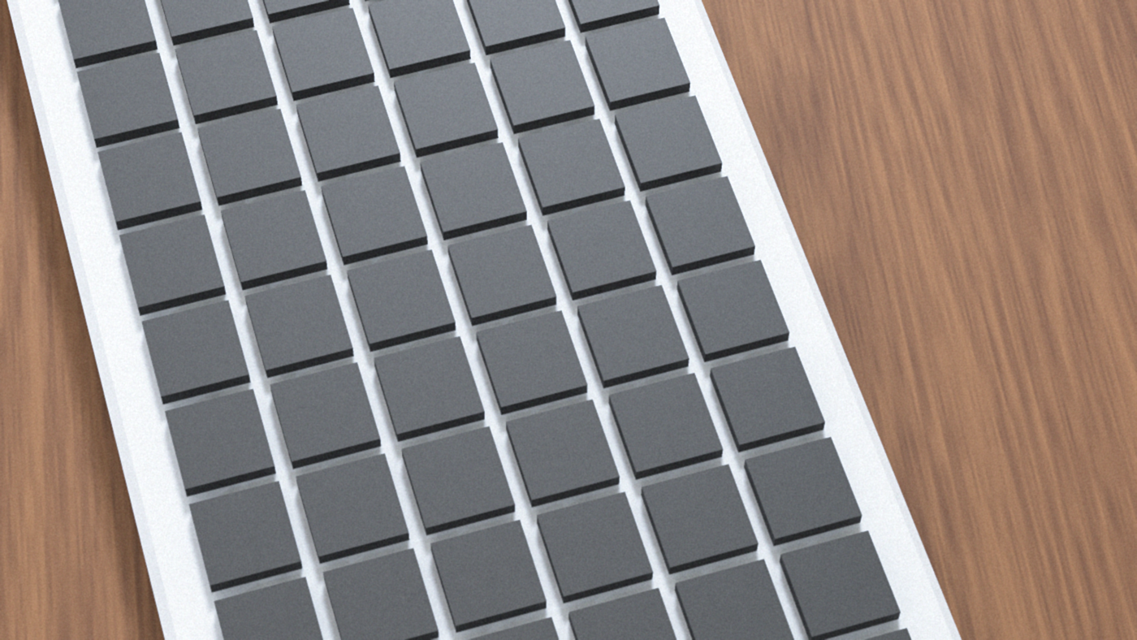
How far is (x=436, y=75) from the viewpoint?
0.508 meters

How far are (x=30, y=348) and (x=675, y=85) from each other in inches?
5.14

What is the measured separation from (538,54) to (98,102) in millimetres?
84

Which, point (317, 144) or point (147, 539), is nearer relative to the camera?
point (147, 539)

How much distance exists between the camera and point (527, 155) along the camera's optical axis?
1.639 feet

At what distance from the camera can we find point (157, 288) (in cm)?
48.4

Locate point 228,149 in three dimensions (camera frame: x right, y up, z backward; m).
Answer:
(-0.063, 0.032, -0.499)

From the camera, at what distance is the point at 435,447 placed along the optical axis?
0.469 m

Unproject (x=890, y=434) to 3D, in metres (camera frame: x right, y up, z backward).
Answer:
(0.059, -0.021, -0.491)

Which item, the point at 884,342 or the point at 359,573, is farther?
the point at 884,342

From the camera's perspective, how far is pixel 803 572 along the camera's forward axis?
0.458m

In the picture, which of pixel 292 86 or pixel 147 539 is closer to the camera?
pixel 147 539

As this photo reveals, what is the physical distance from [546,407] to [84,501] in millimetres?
85

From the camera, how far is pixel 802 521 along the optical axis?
1.517 feet

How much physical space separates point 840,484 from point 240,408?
10.6 cm

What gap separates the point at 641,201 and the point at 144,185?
0.092m

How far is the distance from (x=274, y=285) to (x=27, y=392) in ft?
0.164

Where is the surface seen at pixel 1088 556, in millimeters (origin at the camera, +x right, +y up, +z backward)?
(93, -42, -479)

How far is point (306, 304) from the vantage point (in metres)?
0.483

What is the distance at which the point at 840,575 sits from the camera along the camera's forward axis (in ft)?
1.501

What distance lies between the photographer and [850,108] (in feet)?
1.728
